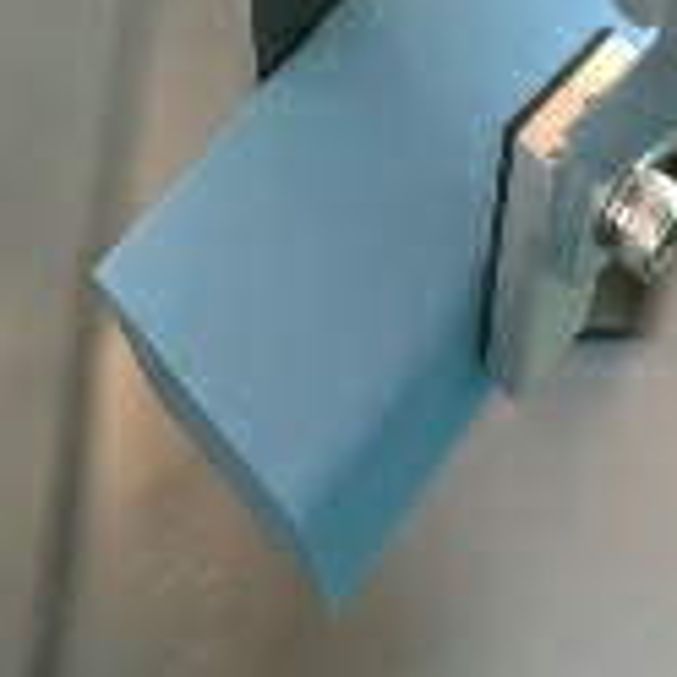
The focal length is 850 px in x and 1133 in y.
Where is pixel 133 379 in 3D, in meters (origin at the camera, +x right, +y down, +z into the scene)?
(-0.081, 0.012, 0.339)

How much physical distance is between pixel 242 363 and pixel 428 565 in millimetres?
190

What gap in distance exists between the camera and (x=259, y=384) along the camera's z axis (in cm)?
12.0

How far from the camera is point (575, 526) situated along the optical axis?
302mm

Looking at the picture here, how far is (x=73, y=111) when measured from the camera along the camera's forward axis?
1.242 ft

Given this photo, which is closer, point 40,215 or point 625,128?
point 625,128

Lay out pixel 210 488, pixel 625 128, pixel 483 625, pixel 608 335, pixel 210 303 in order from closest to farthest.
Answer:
pixel 625 128
pixel 210 303
pixel 483 625
pixel 210 488
pixel 608 335

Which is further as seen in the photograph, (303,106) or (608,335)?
(608,335)

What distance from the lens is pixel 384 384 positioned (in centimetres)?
11.9

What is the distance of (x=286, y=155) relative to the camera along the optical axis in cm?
13.5

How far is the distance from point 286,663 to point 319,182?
18.1 cm

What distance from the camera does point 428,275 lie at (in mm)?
124

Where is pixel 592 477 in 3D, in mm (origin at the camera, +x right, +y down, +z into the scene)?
(94, 39, 311)

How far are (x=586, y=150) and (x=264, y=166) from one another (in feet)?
0.17

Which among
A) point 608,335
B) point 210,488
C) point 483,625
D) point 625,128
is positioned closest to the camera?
point 625,128

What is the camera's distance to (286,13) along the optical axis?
14.5 cm

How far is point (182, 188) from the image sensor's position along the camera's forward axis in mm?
136

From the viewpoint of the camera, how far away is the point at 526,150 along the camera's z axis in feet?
0.34

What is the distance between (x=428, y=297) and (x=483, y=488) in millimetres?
198

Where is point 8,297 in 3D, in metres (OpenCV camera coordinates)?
(-0.122, -0.011, 0.319)

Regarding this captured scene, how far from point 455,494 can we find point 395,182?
7.58 inches

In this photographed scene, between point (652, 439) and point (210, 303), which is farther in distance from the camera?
point (652, 439)

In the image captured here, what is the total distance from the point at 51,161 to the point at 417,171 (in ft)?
0.87
